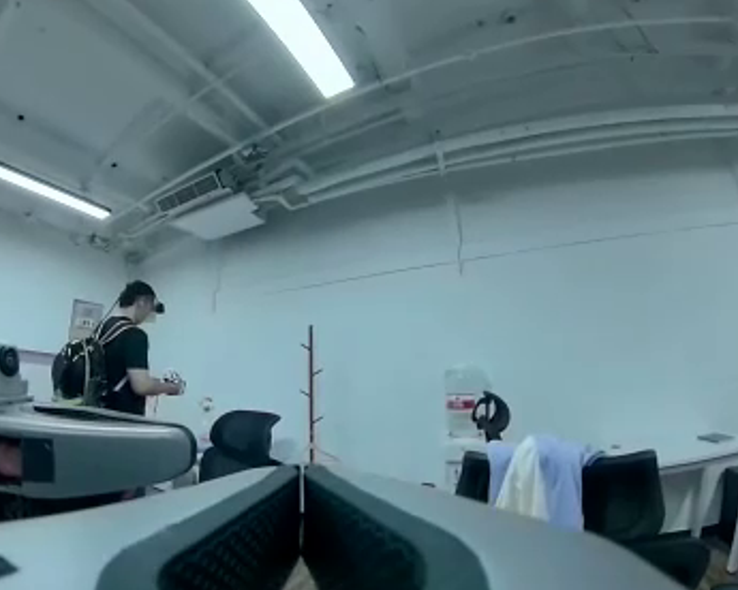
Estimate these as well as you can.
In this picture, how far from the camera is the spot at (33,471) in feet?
0.3 ft.
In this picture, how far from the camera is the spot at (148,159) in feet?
8.6 ft.
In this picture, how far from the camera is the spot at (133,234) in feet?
10.5 ft.
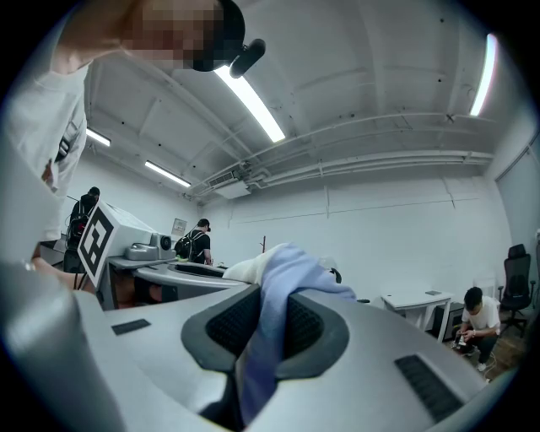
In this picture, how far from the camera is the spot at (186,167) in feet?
9.5 ft.
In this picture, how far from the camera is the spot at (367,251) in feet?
5.5 ft.
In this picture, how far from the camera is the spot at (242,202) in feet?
11.2 ft.
